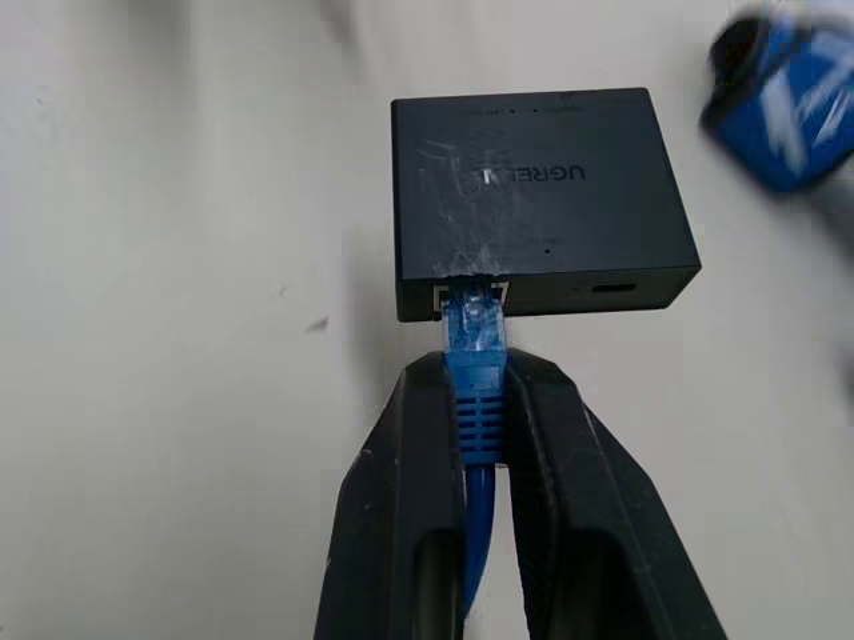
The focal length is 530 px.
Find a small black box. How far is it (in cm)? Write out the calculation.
Pixel: (538, 194)
Edges: (395, 210), (679, 197)
Apparent span = sqrt((679 - 395)**2 + (210 - 197)**2) = 284 px
Physical span ~ 5.3 cm
Distance = focal length * physical span / apparent span = 530 * 5.3 / 284 = 9.9 cm
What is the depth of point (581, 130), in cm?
10.5
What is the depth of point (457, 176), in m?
0.100
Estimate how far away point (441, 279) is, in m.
0.092
